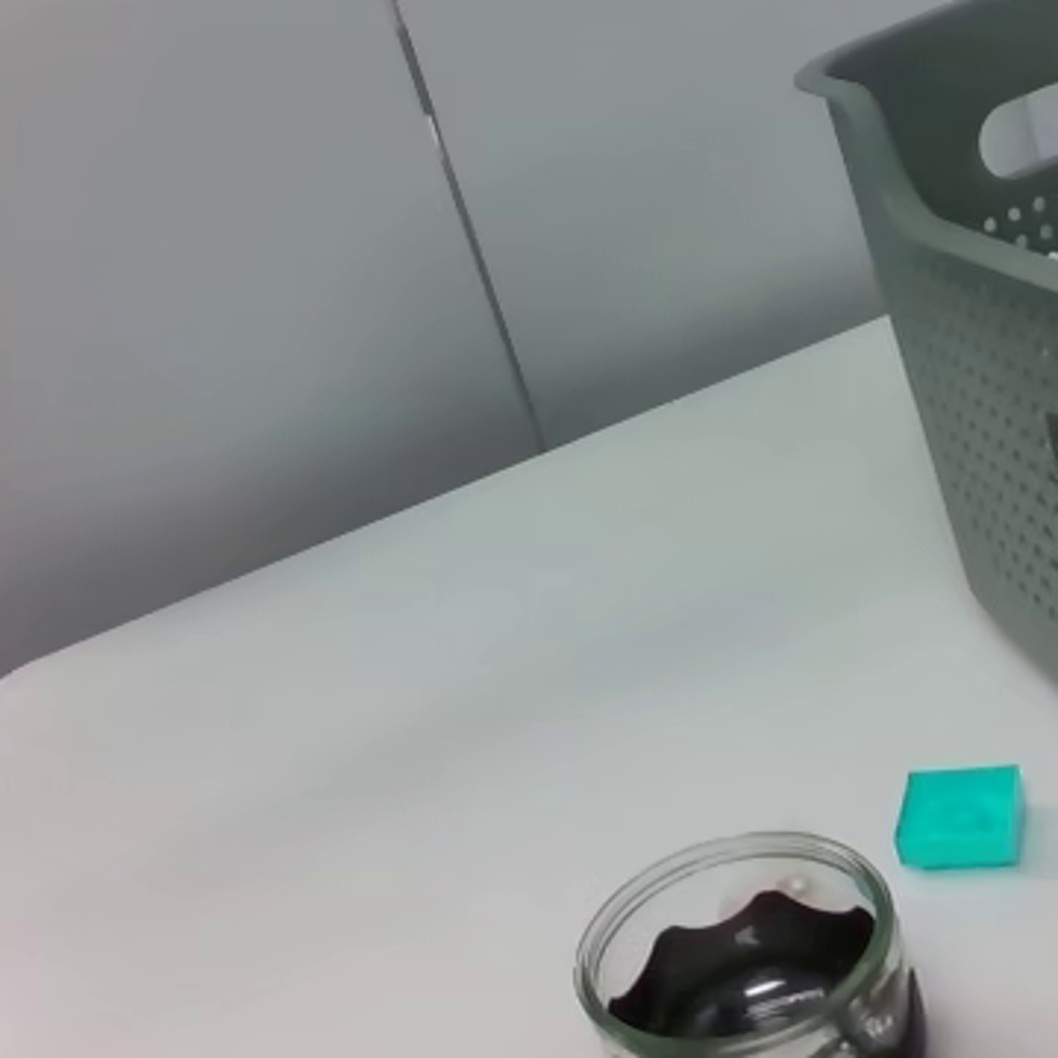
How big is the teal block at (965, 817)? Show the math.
True size ≈ 3.5 cm
Edges: (901, 821), (1025, 814)
Apparent size = √((1025 - 901)² + (821 - 814)²) = 124 px
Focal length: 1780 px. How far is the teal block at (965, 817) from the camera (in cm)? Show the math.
Depth = focal length × true size / apparent size = 1780 × 3.5 / 124 = 50.2 cm
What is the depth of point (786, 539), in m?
0.728
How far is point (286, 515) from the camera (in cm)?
96.8
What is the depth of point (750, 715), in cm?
61.1
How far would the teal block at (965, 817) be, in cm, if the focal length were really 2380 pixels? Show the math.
Depth = focal length × true size / apparent size = 2380 × 3.5 / 124 = 67.2 cm
